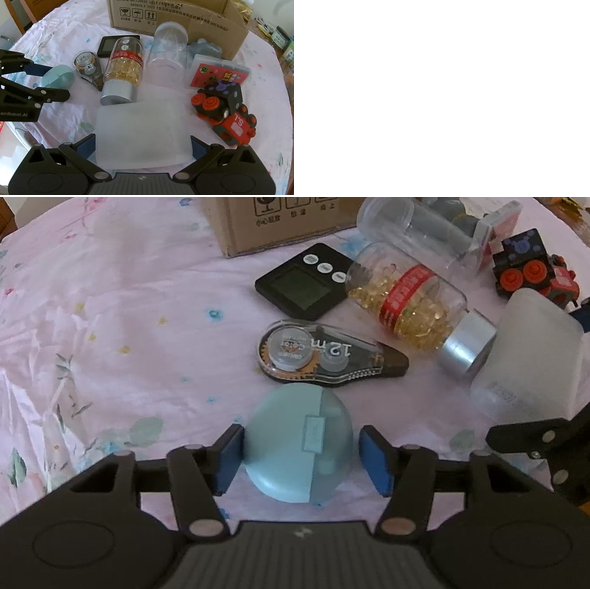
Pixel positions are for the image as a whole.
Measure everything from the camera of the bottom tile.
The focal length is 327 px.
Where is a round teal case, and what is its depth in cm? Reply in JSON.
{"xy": [298, 454], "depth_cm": 13.4}
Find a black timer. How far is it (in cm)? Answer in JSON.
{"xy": [301, 284], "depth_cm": 21.7}
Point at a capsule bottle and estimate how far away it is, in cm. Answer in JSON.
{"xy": [411, 306], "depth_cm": 17.0}
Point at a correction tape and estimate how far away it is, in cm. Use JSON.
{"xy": [324, 356], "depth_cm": 18.1}
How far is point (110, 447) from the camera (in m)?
0.152
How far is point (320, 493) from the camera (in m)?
0.132
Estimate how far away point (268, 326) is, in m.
0.202
